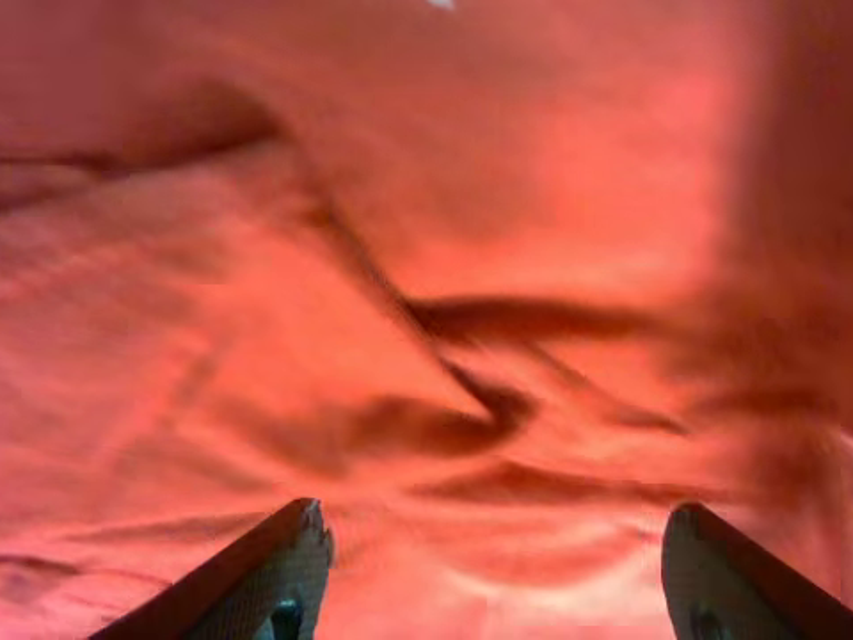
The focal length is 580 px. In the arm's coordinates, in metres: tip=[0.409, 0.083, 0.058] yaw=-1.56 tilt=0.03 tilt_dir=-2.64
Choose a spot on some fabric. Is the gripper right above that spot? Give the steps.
Fabric: pixel (509, 272)
Spot straight below the gripper: (492, 375)
Gap right in the picture: about 0.004 m
Gap up in the picture: about 0.025 m
Picture right, in the arm's axes = (cos(yaw), sin(yaw)) = (cos(-1.56), sin(-1.56)) = (0.011, -1.000)
Picture up, in the arm's axes = (-sin(yaw), cos(yaw)) = (1.000, 0.011)
Move = gap right * picture right + gap up * picture up = 0.004 * (0.011, -1.000) + 0.025 * (1.000, 0.011) = (0.025, -0.004) m
New position = tip + move = (0.409, 0.083) + (0.025, -0.004) = (0.434, 0.079) m
Distance to move = sqrt(0.025^2 + (-0.004)^2) = 0.025 m
Lined up (within 0.02 m)? 0.025 >= 0.02, so no
